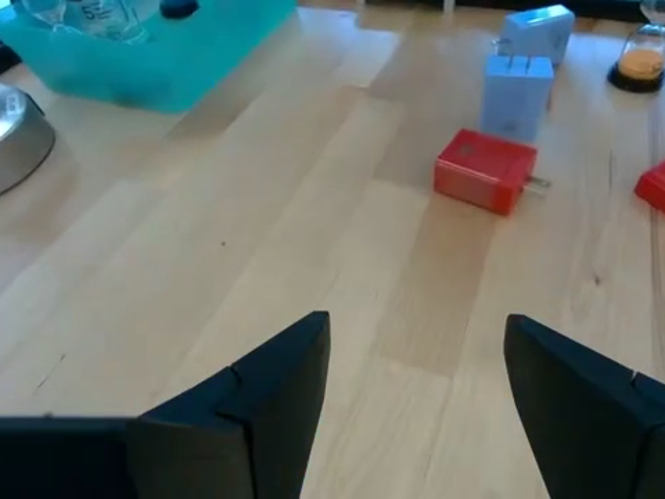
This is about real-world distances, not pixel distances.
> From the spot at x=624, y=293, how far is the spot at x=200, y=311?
0.247 meters
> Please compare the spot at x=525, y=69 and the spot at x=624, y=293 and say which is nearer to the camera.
the spot at x=624, y=293
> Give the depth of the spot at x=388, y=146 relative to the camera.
0.350 meters
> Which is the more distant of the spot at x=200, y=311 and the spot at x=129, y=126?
the spot at x=129, y=126
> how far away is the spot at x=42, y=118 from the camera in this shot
0.402 meters
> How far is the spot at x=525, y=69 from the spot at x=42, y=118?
0.392 meters
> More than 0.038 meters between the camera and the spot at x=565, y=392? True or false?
true
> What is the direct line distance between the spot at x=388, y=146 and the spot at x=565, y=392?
0.297 meters
